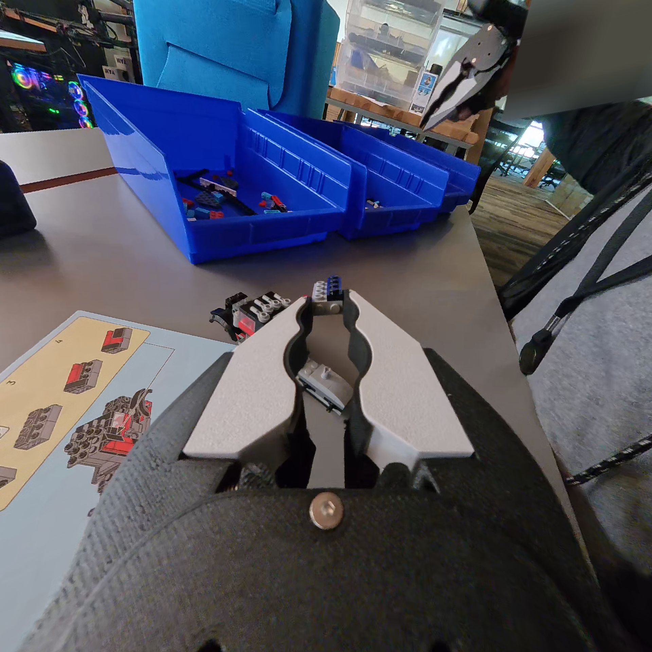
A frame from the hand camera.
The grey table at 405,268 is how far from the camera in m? 0.398 m.
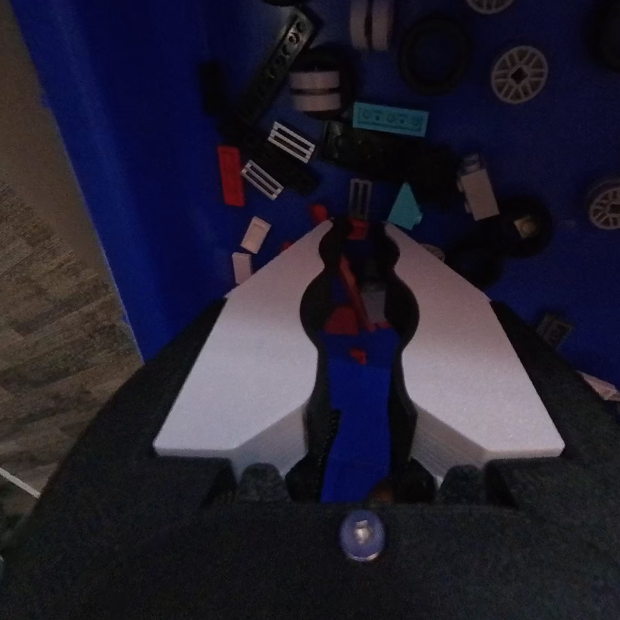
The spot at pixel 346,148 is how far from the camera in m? 0.131 m.
